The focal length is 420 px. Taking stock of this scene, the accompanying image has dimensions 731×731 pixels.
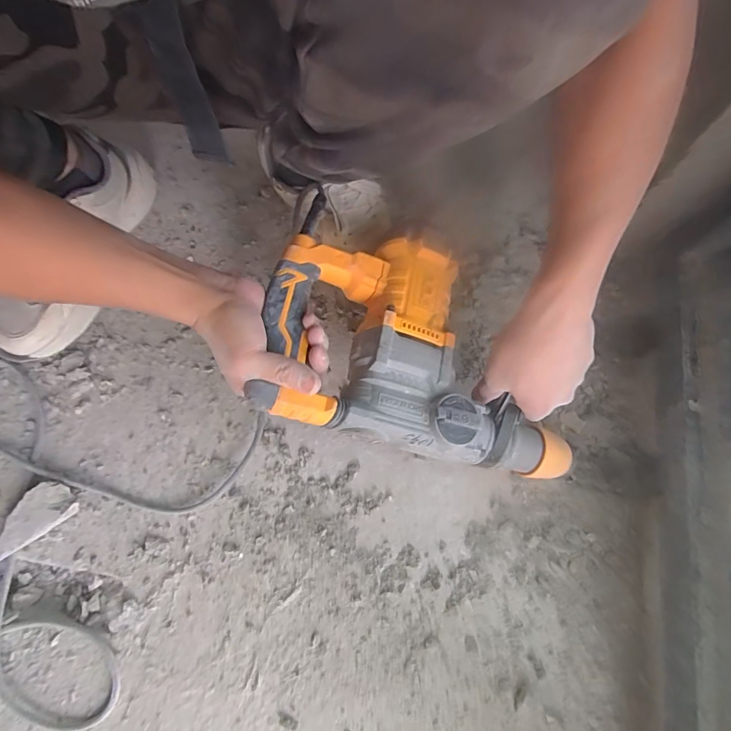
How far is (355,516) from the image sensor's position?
0.479m

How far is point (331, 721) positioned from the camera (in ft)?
1.388

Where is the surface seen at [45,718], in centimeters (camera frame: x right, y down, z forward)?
(-32.5, 36.0, 41.9)

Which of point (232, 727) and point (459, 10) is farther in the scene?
point (232, 727)

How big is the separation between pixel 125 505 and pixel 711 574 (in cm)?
60.9

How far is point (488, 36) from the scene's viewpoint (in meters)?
0.178

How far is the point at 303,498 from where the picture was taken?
1.583 feet

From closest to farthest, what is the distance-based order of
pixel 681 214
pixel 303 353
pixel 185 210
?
1. pixel 303 353
2. pixel 681 214
3. pixel 185 210

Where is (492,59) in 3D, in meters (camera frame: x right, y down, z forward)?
(0.056, -0.134, 0.188)

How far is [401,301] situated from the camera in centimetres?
41.2

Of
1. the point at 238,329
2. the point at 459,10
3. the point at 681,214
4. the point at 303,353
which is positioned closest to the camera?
the point at 459,10

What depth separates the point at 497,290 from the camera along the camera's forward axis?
55.7 centimetres

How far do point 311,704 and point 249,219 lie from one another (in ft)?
1.905

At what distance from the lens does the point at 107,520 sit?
471 mm

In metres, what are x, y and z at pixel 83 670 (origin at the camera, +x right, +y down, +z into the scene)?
(-0.296, 0.321, 0.434)

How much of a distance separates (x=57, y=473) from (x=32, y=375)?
126mm

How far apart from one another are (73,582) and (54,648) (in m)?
0.064

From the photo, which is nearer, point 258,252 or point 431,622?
point 431,622

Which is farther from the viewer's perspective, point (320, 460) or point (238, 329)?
point (320, 460)

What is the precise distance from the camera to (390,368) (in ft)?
1.279

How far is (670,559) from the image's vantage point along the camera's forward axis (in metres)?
0.426

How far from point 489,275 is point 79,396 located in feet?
1.755

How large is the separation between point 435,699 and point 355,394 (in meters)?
0.338
